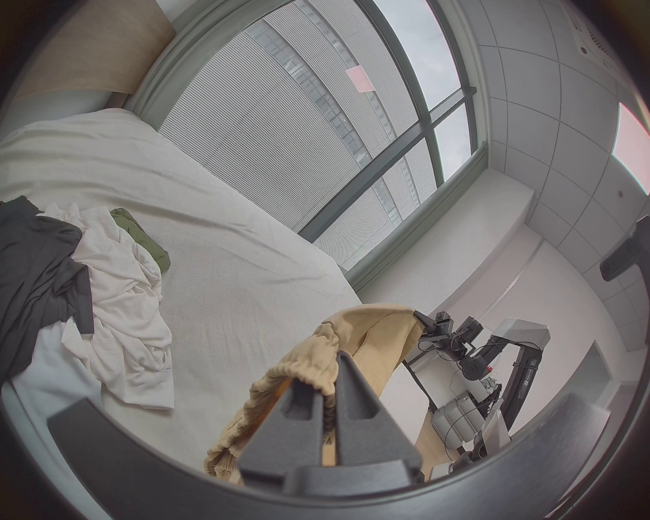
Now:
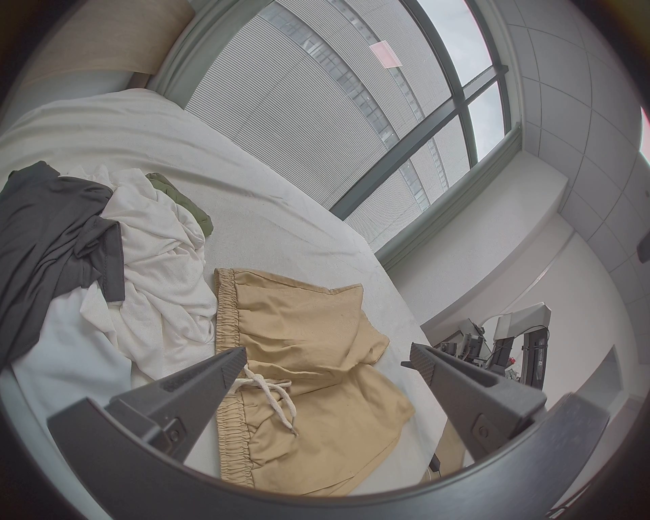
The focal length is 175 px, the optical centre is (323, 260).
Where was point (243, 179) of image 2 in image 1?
[206, 209]
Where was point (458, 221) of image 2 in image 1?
[426, 240]
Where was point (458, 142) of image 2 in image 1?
[427, 161]
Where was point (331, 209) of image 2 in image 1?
[301, 231]
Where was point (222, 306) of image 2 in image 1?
[178, 336]
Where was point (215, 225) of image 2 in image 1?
[174, 259]
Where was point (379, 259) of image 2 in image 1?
[350, 278]
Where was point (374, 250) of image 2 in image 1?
[346, 269]
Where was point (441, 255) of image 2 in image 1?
[411, 272]
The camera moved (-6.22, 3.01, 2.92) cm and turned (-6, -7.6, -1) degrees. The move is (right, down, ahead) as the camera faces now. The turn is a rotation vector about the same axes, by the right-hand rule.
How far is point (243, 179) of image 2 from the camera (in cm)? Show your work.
Match in image 1: (206, 209)
Lens distortion: too large to triangulate
Estimated depth ≈ 54.0 cm
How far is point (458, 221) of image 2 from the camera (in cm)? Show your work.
Match in image 1: (426, 240)
Lens distortion: too large to triangulate
Estimated depth ≈ 174.5 cm
